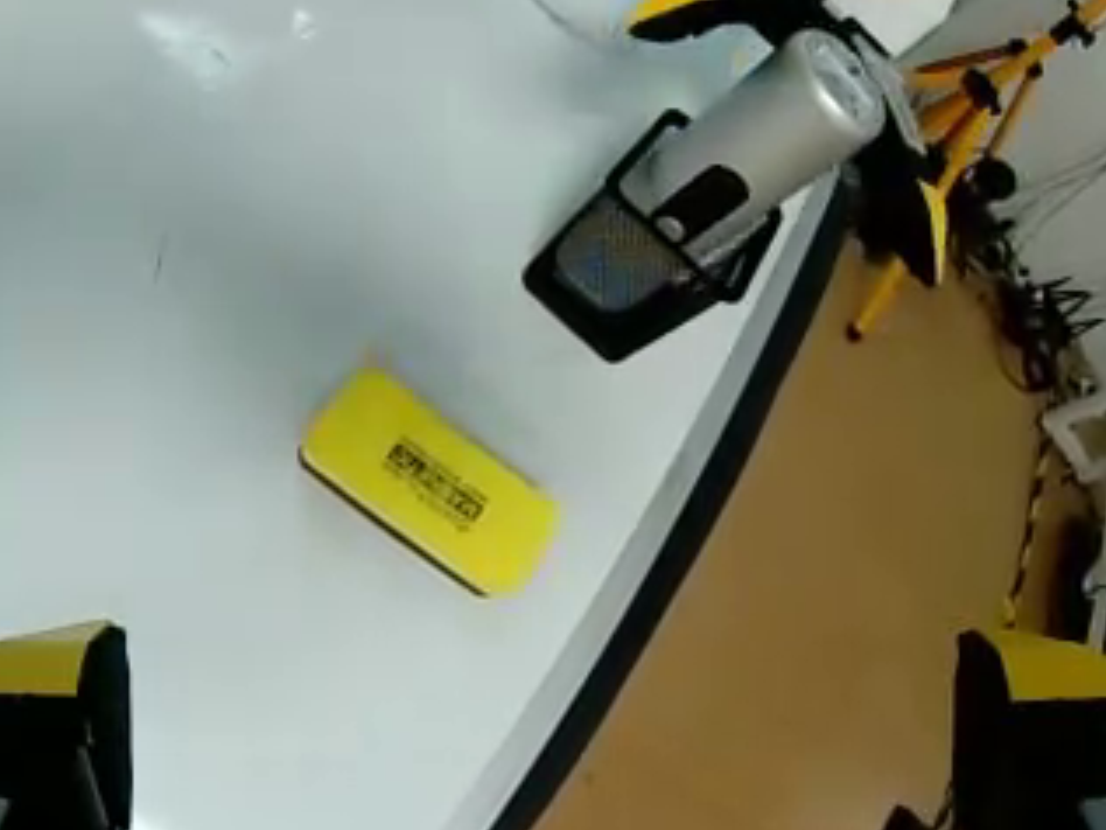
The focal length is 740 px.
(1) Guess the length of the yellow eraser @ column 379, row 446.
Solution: roughly 11.0 cm
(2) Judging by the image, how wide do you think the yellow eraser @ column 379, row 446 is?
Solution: roughly 4.9 cm
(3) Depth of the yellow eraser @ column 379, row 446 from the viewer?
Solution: roughly 29.5 cm
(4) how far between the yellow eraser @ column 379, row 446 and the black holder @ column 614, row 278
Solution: roughly 13.4 cm
